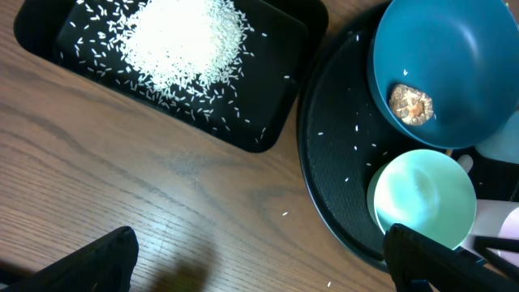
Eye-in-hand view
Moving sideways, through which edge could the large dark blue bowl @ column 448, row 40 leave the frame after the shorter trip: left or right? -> right
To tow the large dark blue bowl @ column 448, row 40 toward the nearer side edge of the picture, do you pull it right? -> yes
